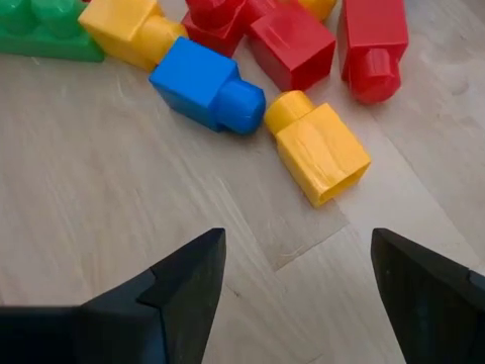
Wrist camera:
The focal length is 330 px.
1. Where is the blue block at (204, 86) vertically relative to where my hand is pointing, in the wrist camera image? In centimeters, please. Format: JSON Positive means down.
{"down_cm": -4.4}
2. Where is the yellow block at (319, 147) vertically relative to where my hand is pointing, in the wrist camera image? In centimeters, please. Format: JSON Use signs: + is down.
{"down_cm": -1.7}
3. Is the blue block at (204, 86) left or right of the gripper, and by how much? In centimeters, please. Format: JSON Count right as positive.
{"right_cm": -4.4}
